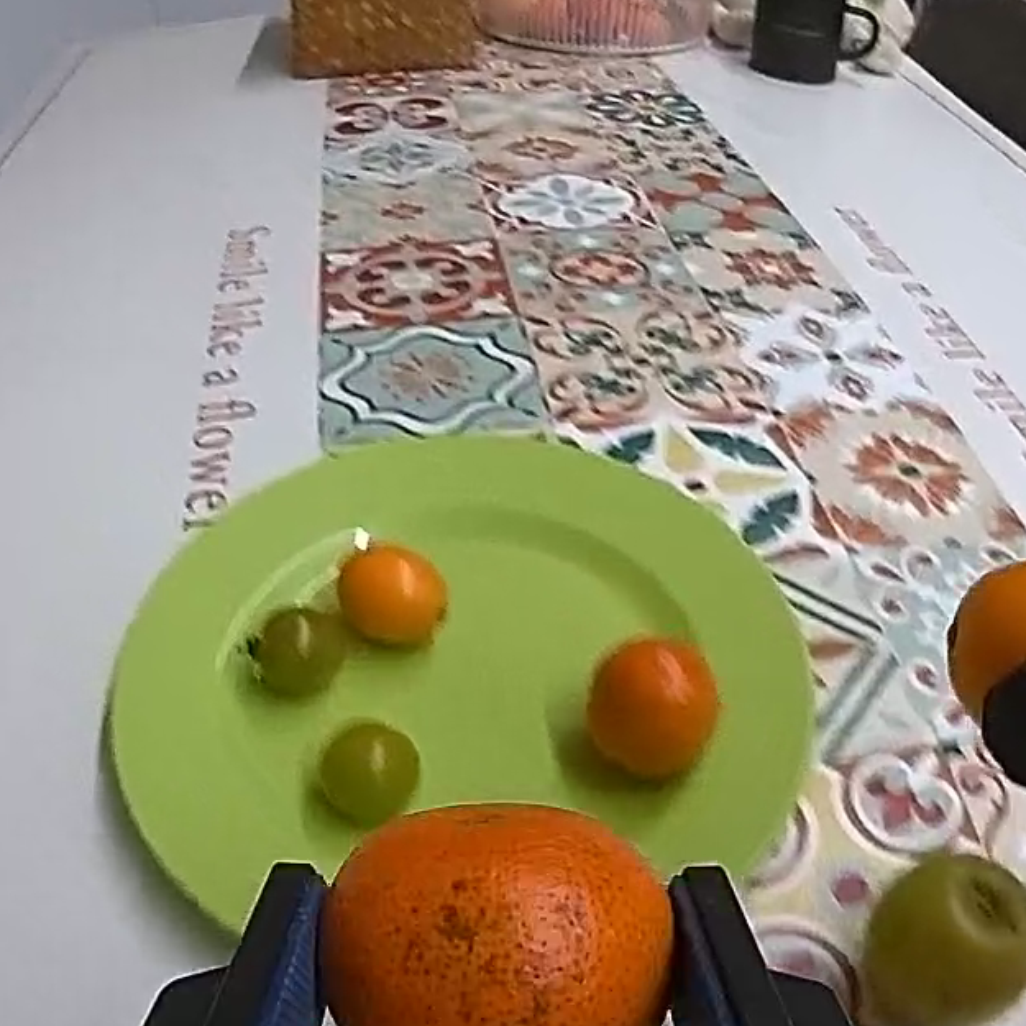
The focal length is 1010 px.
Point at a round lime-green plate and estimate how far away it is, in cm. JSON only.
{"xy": [509, 508], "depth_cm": 36.8}
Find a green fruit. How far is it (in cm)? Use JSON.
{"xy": [956, 943], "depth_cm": 22.4}
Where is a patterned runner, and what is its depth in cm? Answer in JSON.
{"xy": [641, 261], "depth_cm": 52.7}
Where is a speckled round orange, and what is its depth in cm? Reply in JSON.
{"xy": [501, 951], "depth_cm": 9.9}
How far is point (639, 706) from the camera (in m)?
0.280
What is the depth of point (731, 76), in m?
0.779
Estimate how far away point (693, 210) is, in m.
0.576
